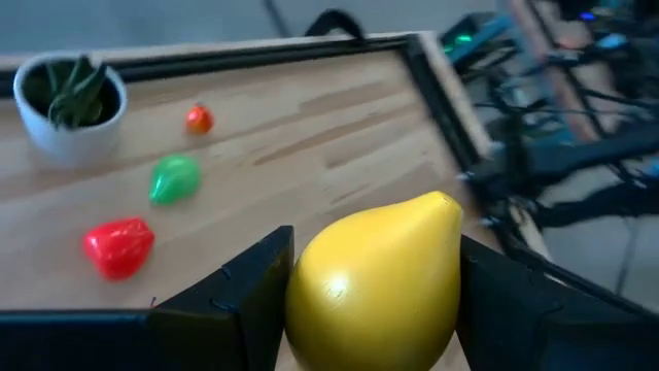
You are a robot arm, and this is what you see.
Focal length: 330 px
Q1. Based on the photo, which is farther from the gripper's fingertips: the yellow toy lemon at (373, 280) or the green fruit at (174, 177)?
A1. The green fruit.

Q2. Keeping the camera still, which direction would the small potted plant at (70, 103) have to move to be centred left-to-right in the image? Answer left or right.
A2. Right.

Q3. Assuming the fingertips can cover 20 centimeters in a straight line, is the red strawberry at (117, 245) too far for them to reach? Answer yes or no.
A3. Yes.

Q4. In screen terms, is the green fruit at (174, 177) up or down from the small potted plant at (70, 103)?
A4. Down.

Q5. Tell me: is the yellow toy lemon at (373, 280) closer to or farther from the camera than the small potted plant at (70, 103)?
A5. Closer.

